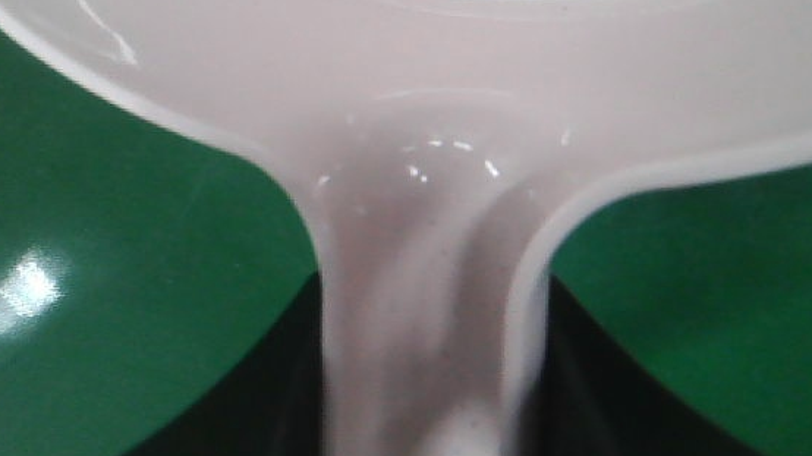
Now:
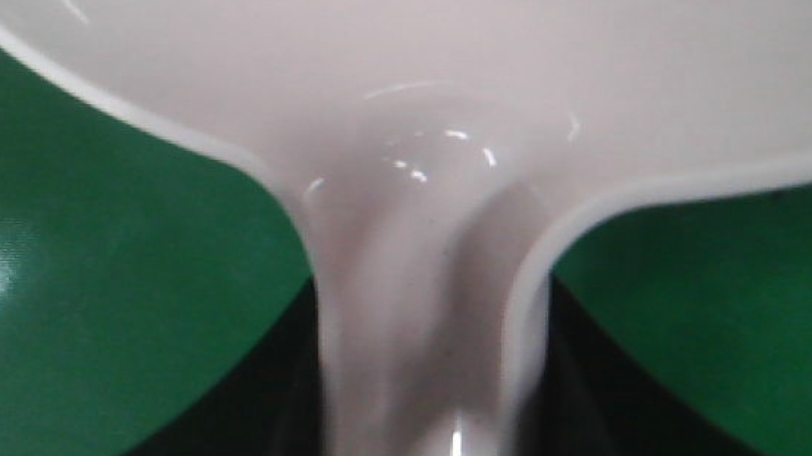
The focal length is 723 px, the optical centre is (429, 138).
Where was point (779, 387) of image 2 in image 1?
[799, 300]
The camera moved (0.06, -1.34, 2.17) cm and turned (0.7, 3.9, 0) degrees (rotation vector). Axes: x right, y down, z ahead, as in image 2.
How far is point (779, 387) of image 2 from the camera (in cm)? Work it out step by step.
Same point in image 1: (799, 300)
Lens distortion: small
Corrected for the turn = (799, 300) rotated by (-0.7, -3.9, 0) degrees = (740, 304)
Shift in y = 304 - 387 = -83 px
Pixels from centre = 304 - 138 = 166 px
Depth = (focal length · move down - pixels from centre · move ahead) / shift = (723 · (-1.34) - 166 · 2.17) / (-83) = (-968.82 - 360.22) / (-83) = -1329.04 / (-83) = 16.0 cm
